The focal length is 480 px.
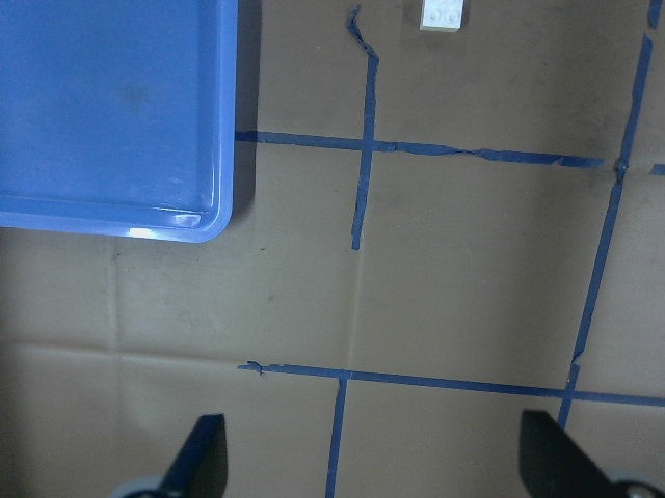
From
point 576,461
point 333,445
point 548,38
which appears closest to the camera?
point 576,461

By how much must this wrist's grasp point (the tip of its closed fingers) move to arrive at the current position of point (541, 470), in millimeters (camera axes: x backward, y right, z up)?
(31, 44, -2)

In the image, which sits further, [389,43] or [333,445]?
[333,445]

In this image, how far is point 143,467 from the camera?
0.556 meters

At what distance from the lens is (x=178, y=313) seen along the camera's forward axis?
50.6 centimetres

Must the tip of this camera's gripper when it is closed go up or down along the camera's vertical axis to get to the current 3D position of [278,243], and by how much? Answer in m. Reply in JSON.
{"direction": "up", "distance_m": 0.063}

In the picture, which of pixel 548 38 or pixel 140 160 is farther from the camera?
pixel 140 160

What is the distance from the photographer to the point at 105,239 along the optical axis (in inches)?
19.20

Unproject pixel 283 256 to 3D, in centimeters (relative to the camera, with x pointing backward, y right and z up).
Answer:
(-48.5, -5.2, -0.8)

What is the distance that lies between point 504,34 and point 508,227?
0.175m

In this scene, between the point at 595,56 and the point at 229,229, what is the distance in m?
0.373

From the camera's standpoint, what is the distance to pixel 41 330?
51.8 cm

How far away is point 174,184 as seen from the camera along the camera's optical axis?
47.1cm

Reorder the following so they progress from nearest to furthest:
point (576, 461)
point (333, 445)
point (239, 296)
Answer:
point (576, 461) < point (239, 296) < point (333, 445)

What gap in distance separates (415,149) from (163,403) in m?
0.382

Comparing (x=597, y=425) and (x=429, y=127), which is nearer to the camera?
(x=429, y=127)

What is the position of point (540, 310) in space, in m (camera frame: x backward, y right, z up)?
(-0.488, 0.208, -0.062)

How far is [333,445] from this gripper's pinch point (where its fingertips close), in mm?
411

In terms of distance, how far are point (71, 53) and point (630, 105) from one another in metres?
0.512

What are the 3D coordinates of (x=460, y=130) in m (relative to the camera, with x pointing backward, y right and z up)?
(-0.447, 0.117, 0.110)

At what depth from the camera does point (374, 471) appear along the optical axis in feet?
1.785

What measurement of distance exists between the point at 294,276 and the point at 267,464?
227 mm

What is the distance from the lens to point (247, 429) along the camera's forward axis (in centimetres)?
53.7

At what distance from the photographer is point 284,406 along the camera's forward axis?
1.733ft

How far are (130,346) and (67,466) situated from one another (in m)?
0.182

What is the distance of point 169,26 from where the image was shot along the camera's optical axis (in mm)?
434

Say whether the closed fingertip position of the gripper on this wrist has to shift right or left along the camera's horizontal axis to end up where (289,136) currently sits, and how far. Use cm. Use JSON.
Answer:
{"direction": "left", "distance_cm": 5.4}
